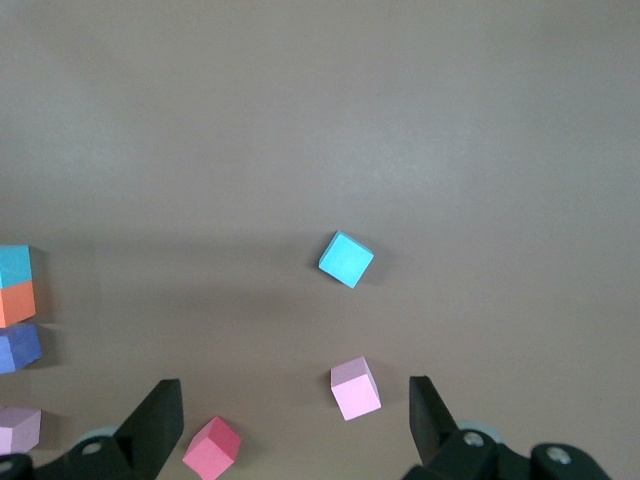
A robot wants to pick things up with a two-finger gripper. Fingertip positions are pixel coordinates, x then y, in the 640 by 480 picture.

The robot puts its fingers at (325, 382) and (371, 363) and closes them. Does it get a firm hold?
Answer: Yes

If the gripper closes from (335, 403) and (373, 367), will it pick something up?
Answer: Yes

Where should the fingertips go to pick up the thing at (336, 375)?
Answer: [[331, 396], [377, 378]]

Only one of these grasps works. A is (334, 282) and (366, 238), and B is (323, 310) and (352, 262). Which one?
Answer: A

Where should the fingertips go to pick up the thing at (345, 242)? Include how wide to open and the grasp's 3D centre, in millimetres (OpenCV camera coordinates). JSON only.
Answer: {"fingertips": [[323, 243], [368, 270]], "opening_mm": 82, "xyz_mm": [36, 24, 596]}

